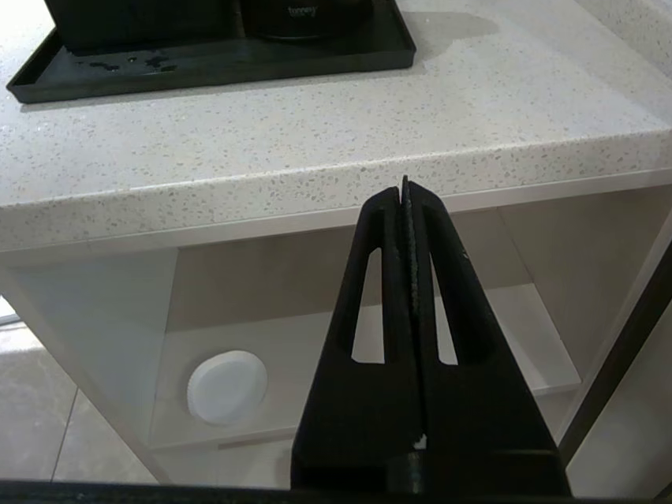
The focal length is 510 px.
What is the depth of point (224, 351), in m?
0.677
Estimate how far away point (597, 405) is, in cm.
66.3
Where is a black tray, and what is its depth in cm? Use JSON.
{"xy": [58, 76], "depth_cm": 45.6}
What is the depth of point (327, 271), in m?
0.764
